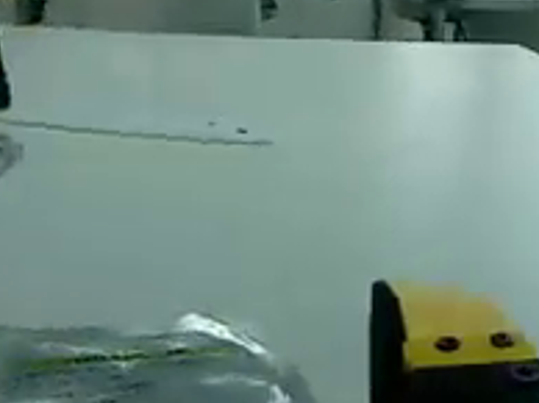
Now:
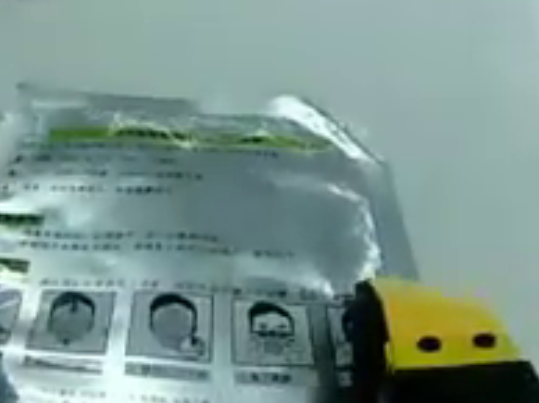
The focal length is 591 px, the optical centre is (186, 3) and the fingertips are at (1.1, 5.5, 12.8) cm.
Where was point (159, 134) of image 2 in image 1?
[101, 358]
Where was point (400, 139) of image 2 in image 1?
[289, 332]
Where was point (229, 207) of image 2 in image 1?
out of view
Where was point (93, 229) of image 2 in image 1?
out of view
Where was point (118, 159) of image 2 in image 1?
[76, 381]
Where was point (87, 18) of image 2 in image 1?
out of view
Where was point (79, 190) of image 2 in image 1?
out of view
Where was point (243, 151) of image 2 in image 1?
[172, 361]
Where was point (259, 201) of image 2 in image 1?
[198, 397]
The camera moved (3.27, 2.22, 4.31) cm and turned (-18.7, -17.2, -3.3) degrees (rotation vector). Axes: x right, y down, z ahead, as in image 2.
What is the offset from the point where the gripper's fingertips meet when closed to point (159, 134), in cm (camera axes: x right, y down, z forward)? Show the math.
Match in image 1: (101, 358)
Lens distortion: too large to triangulate
Depth by eye ≈ 17.5 cm
Right of the camera = (x − centre x) × depth / focal length = (159 − 186) × 17.5 / 591 = -0.8 cm
Down from the camera = (y − centre y) × depth / focal length = (134 − 3) × 17.5 / 591 = 3.9 cm
Offset = (right, down, depth) − fingertips = (-0.8, 3.9, 17.5) − (1.1, 5.5, 12.8) = (-1.9, -1.6, 4.7) cm
If I closed now, would that point be between the fingertips? no
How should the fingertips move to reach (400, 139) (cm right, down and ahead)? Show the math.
Match in image 1: (289, 332)
Lens distortion: too large to triangulate
Depth by eye ≈ 18.0 cm
Right of the camera ≈ 7.0 cm
Down from the camera ≈ 4.4 cm
Offset = (right, down, depth) − fingertips = (7.0, 4.4, 18.0) − (1.1, 5.5, 12.8) = (5.9, -1.1, 5.2) cm
If I closed now, would that point be between the fingertips? no
